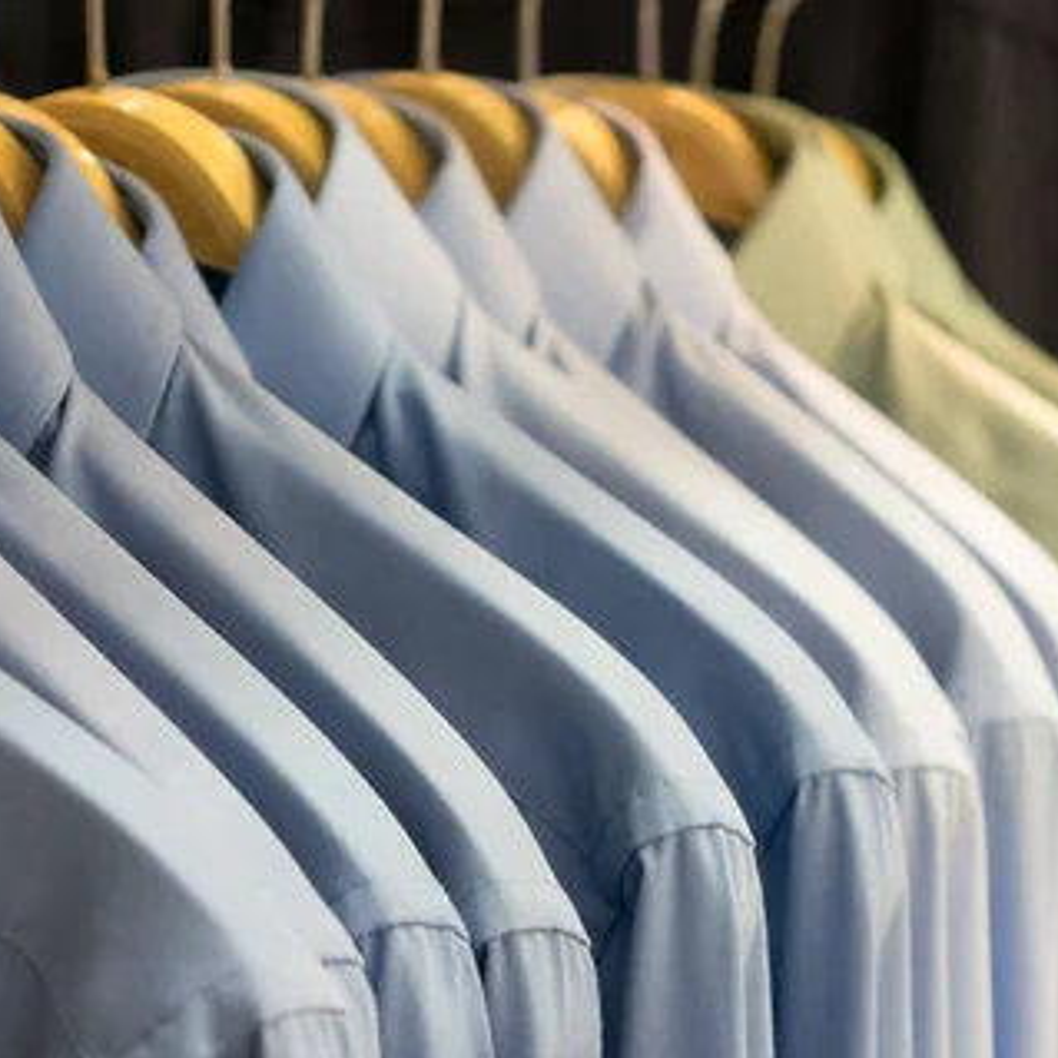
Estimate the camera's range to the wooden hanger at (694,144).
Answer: 183 centimeters
